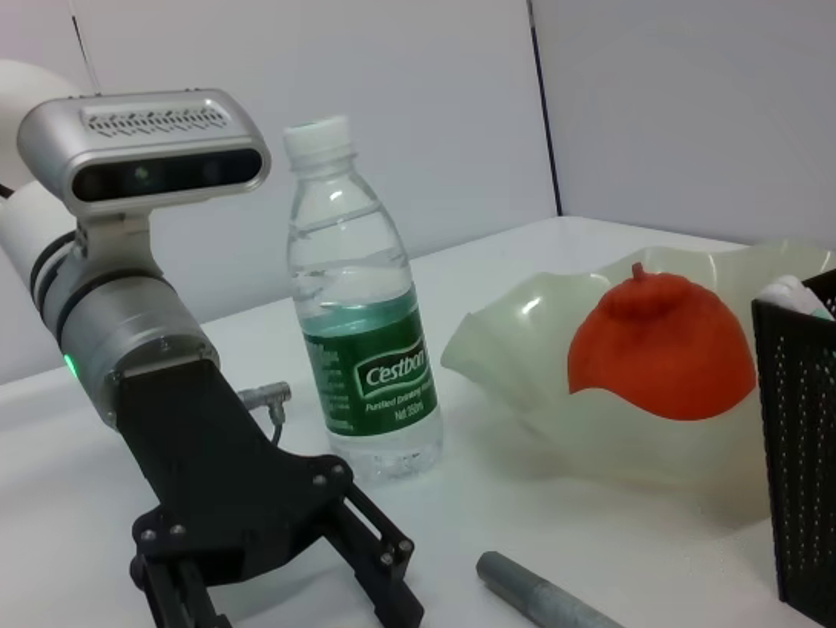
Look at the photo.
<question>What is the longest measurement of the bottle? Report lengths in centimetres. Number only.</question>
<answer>17.5</answer>
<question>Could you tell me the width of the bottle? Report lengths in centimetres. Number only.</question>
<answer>5.7</answer>
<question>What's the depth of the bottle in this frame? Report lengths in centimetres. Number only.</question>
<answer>43.2</answer>
